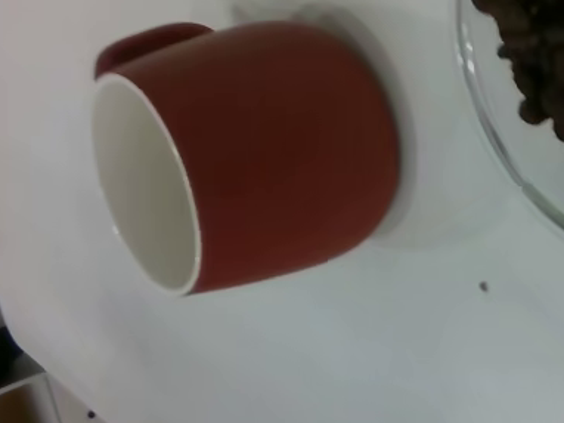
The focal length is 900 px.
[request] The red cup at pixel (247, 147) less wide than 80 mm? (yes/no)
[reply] no
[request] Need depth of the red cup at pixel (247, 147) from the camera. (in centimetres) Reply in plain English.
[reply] Measured from the camera, the red cup at pixel (247, 147) is 29.2 cm away.
